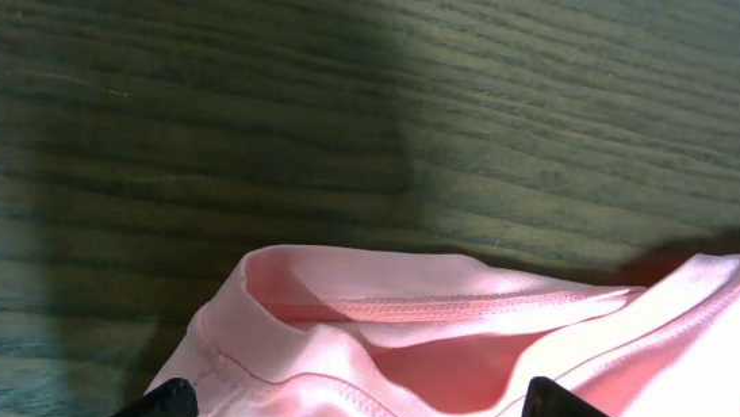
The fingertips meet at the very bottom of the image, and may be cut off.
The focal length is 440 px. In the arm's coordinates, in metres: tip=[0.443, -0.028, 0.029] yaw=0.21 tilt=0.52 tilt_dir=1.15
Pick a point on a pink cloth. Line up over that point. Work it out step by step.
Pink cloth: pixel (359, 356)
Spot straight below the gripper: (319, 364)
Gap right in the image ~ 0.011 m
Gap up in the image ~ 0.001 m
Image right, in the arm's axes = (cos(yaw), sin(yaw)) = (cos(0.21), sin(0.21)) = (0.978, 0.208)
Image up, in the arm's axes = (-sin(yaw), cos(yaw)) = (-0.208, 0.978)
Move = gap right * image right + gap up * image up = 0.011 * (0.978, 0.208) + 0.001 * (-0.208, 0.978) = (0.011, 0.003) m
Target = tip + move = (0.443, -0.028) + (0.011, 0.003) = (0.454, -0.025) m
Distance to move = sqrt(0.011**2 + 0.003**2) = 0.011 m
Lined up before the move (within 0.02 m)? 0.011 < 0.02, so yes
